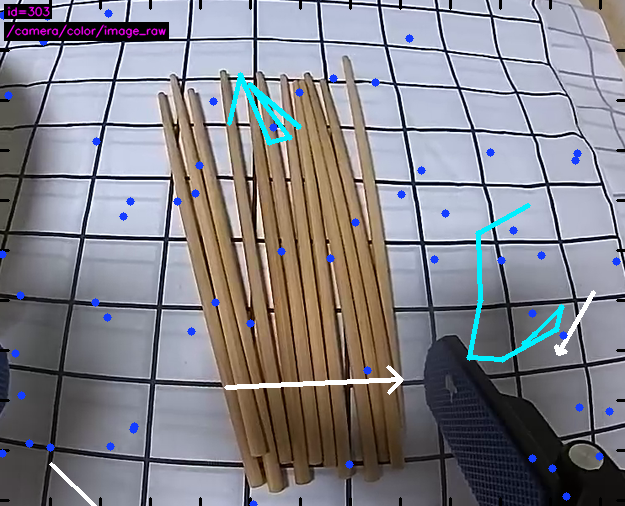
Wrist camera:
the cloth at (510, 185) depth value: 30.9 cm.
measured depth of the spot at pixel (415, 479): 23.1 cm.
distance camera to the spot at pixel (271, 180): 28.9 cm.
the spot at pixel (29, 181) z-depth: 27.3 cm.
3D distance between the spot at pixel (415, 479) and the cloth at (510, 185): 18.3 cm.
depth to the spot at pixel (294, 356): 24.9 cm.
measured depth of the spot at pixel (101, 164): 28.4 cm.
